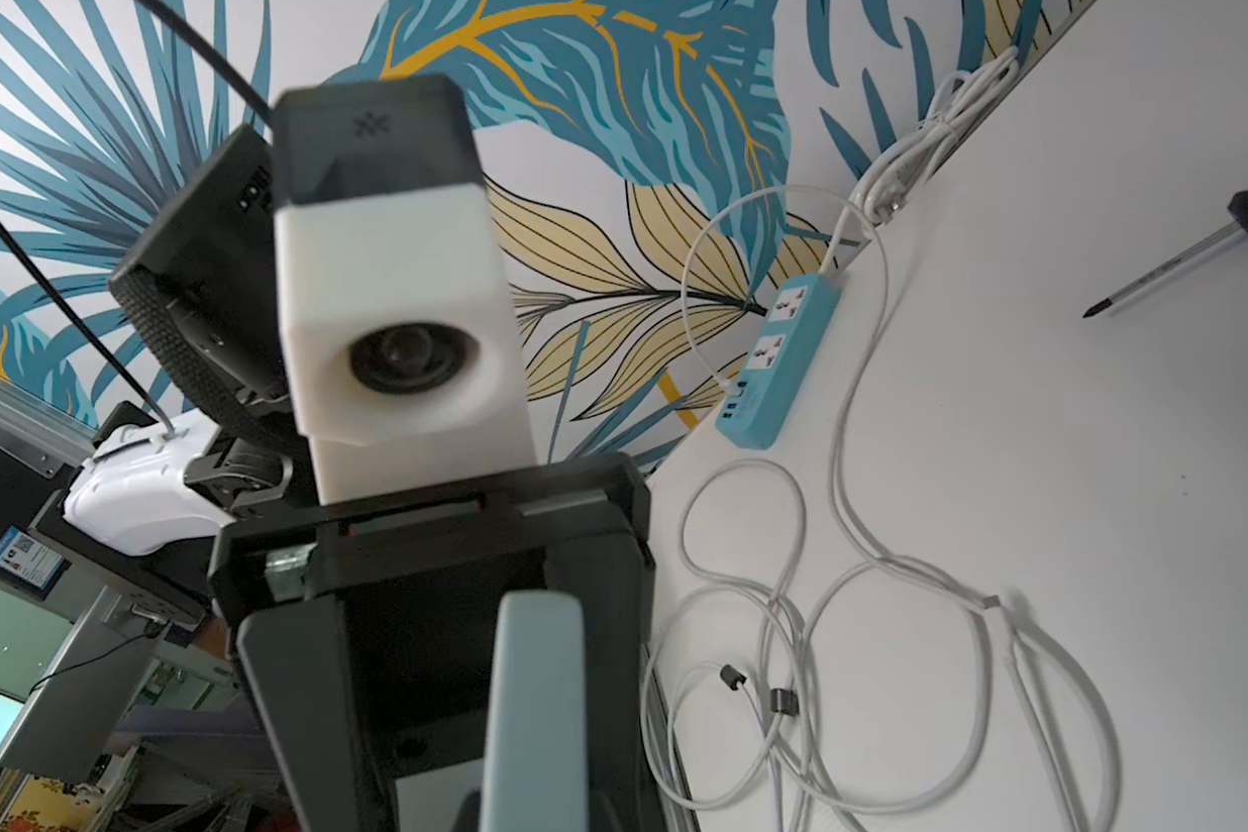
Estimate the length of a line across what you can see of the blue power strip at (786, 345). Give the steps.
True span ≈ 16.6 cm
Edges: (737, 445), (821, 275)
Span in pixels = sqrt((821 - 737)^2 + (445 - 275)^2) = 190 px
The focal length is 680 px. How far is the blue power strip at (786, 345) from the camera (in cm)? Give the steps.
Depth = focal length * true span / span in pixels = 680 * 16.6 / 190 = 59.4 cm
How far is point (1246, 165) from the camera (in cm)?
39.0
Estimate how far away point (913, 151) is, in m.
0.62
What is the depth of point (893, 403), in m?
0.52
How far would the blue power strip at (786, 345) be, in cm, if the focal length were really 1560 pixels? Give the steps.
Depth = focal length * true span / span in pixels = 1560 * 16.6 / 190 = 136.3 cm
